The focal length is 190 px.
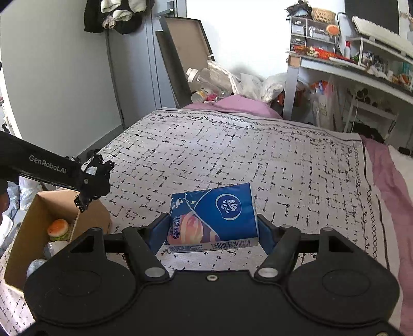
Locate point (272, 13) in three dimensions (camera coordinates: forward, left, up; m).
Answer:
(0.715, -0.311, 0.816)

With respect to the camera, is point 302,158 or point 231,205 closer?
point 231,205

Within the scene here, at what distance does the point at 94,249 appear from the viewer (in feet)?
0.210

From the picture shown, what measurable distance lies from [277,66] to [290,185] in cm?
83.0

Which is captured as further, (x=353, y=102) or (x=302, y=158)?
(x=353, y=102)

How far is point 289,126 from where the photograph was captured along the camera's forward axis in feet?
1.791

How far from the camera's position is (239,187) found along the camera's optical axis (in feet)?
0.462

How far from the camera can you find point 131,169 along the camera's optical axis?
447mm

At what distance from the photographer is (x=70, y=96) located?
1061mm

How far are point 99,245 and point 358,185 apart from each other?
1.578 feet

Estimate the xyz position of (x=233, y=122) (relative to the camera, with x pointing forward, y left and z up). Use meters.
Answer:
(0.591, -0.064, 0.150)

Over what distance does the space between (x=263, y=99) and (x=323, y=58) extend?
33.6 cm

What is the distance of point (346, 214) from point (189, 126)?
0.485m

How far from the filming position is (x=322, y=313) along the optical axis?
34 mm

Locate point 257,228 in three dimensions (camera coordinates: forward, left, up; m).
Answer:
(0.119, -0.029, -0.037)

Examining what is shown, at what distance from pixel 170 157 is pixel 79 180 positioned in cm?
35.2

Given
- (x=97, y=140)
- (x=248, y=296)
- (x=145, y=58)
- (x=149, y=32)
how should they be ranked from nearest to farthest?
(x=248, y=296) < (x=149, y=32) < (x=145, y=58) < (x=97, y=140)

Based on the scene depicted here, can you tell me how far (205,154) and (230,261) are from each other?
28.6 cm

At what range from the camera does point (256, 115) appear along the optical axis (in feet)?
2.214

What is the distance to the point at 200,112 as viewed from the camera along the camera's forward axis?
2.125 feet

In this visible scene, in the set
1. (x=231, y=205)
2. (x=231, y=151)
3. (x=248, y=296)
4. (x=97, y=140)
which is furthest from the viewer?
(x=97, y=140)

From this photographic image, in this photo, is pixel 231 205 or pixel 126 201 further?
pixel 126 201

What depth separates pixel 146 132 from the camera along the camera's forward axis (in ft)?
1.883
